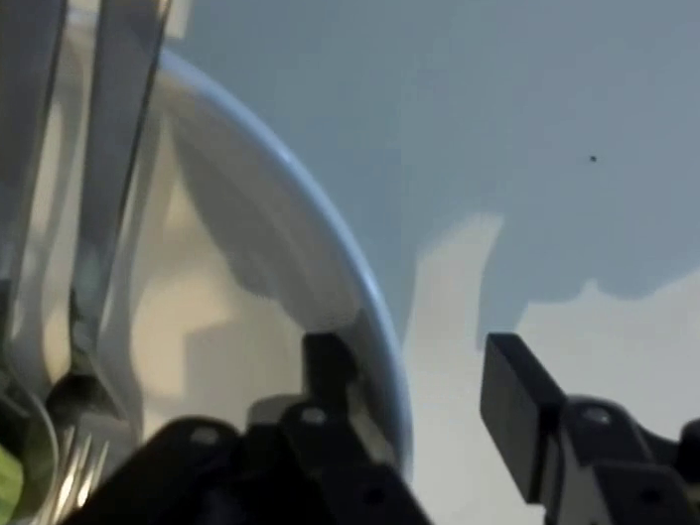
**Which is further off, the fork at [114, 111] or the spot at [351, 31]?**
the spot at [351, 31]

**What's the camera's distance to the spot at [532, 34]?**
around 17.9 centimeters

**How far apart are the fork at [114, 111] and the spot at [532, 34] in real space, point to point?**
around 10.1 centimeters

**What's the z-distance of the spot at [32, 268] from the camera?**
around 19.0 centimeters

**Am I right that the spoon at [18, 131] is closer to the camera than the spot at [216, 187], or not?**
yes

